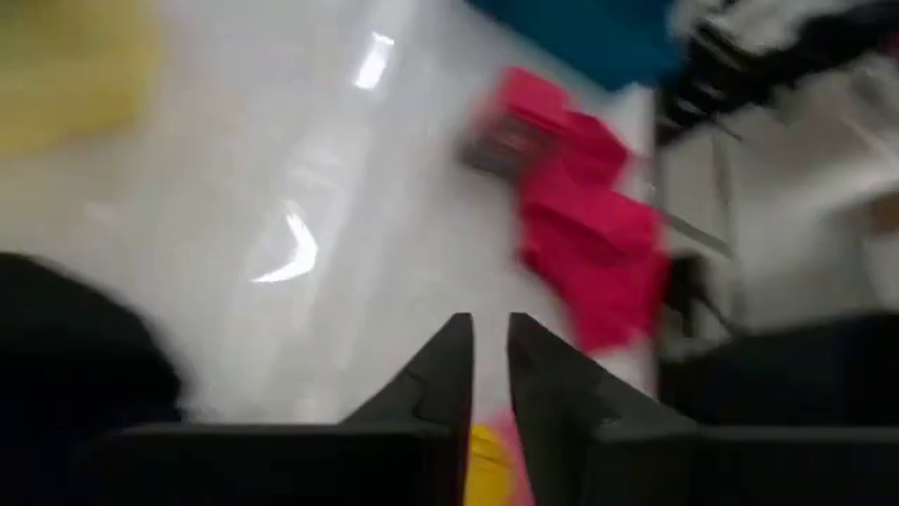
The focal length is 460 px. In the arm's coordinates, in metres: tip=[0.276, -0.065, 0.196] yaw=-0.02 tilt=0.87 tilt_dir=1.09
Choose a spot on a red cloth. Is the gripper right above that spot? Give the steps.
Red cloth: at (590, 232)
Spot straight below the gripper: (310, 409)
Gap right in the picture ≈ 0.218 m
Gap up in the picture ≈ 0.154 m
Picture right, in the arm's axes = (cos(yaw), sin(yaw)) = (cos(-0.02), sin(-0.02)) = (1.000, -0.020)
Picture up, in the arm's axes = (-sin(yaw), cos(yaw)) = (0.020, 1.000)
Move = gap right × picture right + gap up × picture up = 0.218 × (1.000, -0.020) + 0.154 × (0.020, 1.000) = (0.221, 0.150) m
New position = tip + move = (0.276, -0.065) + (0.221, 0.150) = (0.497, 0.085) m
Length of the move = √(0.221² + 0.150²) = 0.267 m
Lined up (within 0.02 m)? 0.267 ≥ 0.02, so no
